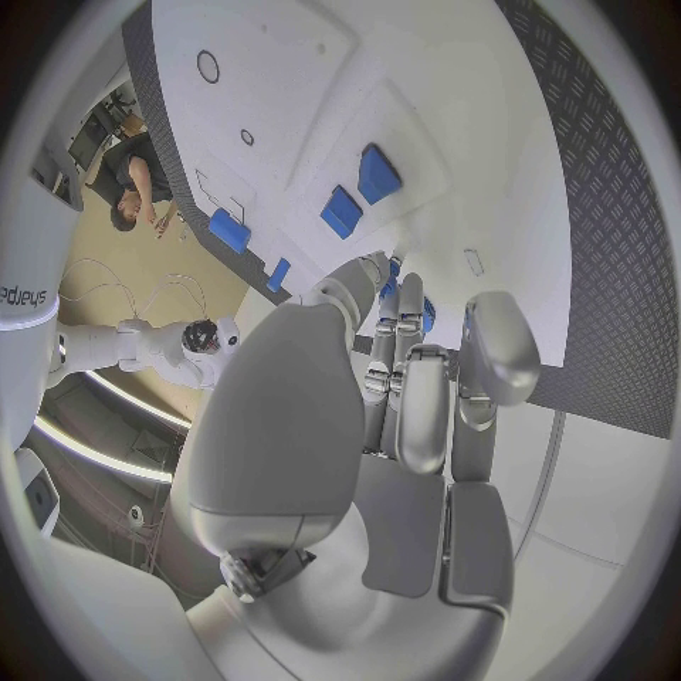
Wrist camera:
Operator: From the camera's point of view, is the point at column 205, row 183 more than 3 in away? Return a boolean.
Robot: True
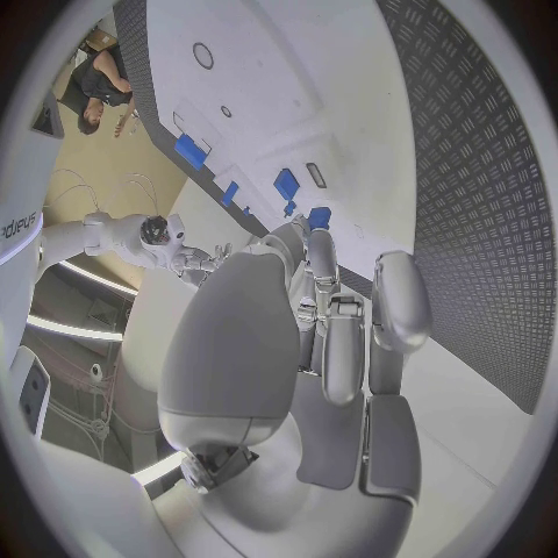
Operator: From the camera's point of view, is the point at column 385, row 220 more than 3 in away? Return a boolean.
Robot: True
